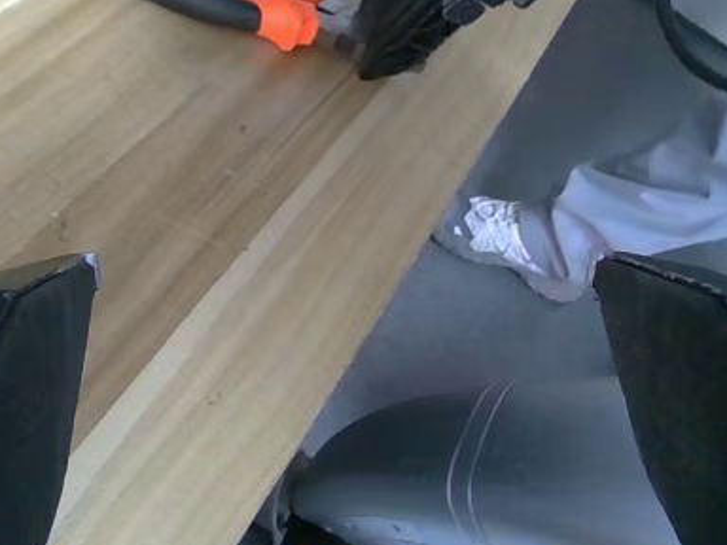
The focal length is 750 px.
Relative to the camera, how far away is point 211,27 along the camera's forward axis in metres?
0.321

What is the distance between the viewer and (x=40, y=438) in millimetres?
79

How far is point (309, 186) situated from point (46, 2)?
135 millimetres

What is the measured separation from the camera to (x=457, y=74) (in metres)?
0.365

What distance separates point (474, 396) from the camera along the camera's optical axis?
420mm

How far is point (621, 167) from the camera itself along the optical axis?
3.315 ft

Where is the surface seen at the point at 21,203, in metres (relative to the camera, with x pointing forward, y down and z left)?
(0.249, -0.024, 0.119)

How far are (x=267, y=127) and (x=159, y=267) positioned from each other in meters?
0.082

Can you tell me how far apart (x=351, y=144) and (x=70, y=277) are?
235 mm

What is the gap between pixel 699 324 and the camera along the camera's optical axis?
0.085m

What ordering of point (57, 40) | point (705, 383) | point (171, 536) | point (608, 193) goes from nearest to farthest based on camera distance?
point (705, 383)
point (171, 536)
point (57, 40)
point (608, 193)

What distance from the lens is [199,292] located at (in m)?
0.261

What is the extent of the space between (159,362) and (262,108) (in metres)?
0.121

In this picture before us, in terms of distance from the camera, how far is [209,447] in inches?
9.41

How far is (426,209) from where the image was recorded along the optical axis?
1.037 ft

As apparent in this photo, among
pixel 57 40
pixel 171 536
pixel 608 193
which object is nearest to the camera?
pixel 171 536

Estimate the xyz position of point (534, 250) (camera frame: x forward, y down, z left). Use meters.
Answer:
(1.096, -0.033, -0.242)

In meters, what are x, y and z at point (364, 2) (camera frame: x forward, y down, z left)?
(0.318, -0.117, 0.000)

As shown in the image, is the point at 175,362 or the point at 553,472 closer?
the point at 175,362

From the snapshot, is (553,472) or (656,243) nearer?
(553,472)

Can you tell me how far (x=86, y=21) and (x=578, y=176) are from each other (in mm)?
843

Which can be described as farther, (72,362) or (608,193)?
(608,193)

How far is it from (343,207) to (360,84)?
70 mm
